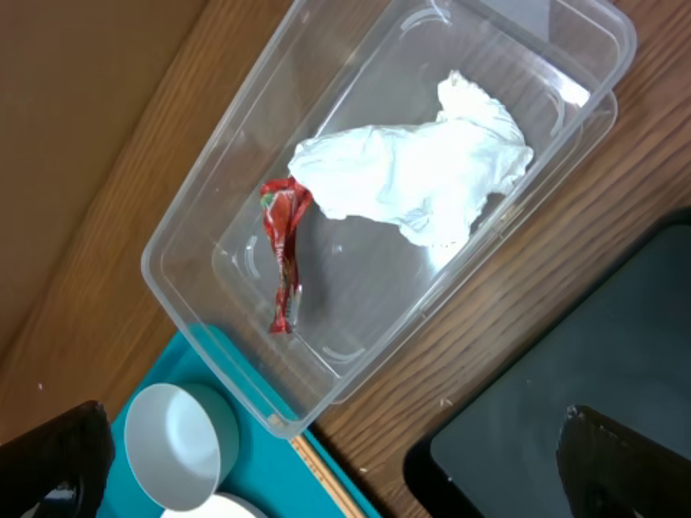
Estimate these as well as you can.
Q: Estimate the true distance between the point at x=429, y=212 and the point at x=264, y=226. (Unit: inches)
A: 5.6 in.
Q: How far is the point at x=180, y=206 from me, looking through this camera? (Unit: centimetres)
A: 34.2 cm.
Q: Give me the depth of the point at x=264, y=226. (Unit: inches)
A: 15.7 in.
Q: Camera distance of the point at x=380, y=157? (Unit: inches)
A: 13.7 in.
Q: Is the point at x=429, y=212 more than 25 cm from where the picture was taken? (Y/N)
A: Y.
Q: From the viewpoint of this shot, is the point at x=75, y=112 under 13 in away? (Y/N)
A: N.
